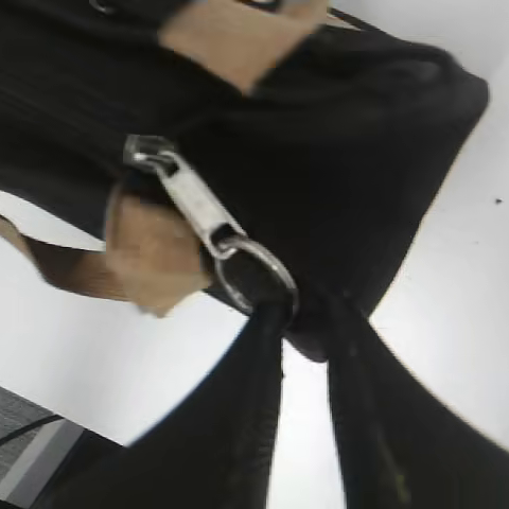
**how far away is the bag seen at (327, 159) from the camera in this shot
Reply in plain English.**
The depth is 0.265 m.

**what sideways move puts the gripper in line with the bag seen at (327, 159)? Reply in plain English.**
It's 0.013 m to the right.

